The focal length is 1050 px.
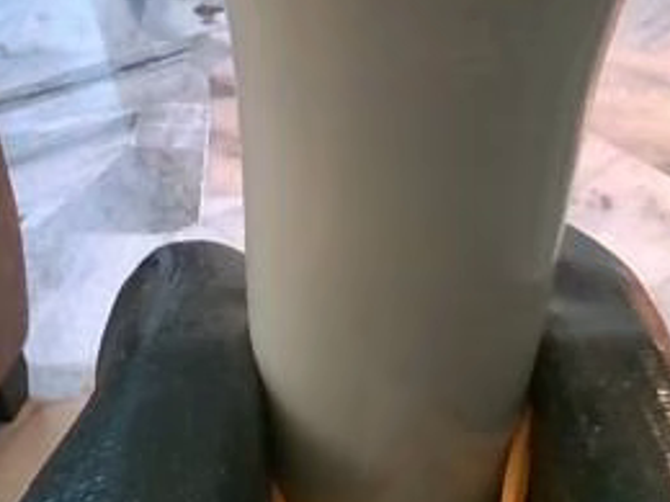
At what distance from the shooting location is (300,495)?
0.08 metres

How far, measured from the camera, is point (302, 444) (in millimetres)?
73

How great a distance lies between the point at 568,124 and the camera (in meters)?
0.06

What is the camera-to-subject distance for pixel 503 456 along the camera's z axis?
0.08 m

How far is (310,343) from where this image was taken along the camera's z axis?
0.07 meters

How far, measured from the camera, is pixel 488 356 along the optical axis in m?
0.07

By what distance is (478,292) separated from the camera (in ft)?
0.22

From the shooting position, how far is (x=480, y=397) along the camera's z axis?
0.07 m
